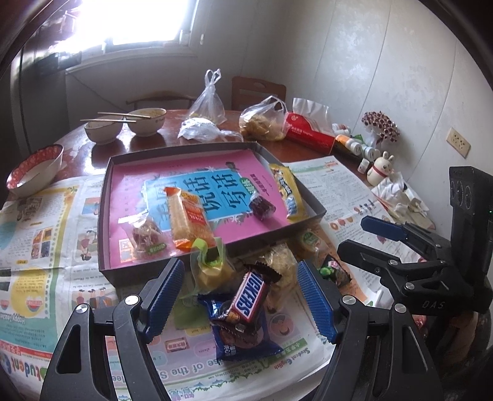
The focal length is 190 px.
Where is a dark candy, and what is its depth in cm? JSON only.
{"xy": [262, 207], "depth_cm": 25.7}
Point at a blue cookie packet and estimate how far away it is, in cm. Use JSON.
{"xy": [243, 335], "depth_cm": 13.6}
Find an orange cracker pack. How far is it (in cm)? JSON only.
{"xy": [189, 217], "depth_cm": 20.6}
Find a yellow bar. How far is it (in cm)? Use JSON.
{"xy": [288, 193], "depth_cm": 28.3}
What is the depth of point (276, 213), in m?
0.29
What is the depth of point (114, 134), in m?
0.37
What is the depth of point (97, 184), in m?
0.27
